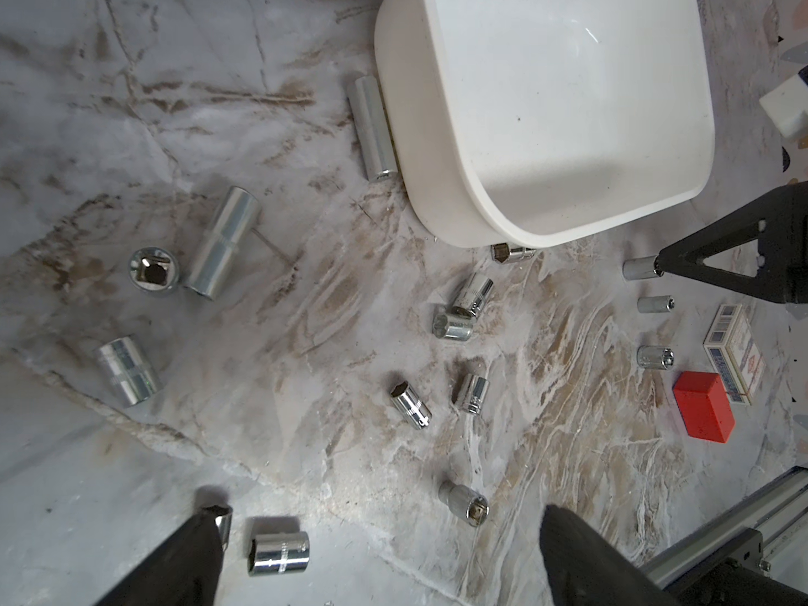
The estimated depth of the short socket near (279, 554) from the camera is 17.0 centimeters.
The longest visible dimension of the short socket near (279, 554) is 2.8 centimeters.
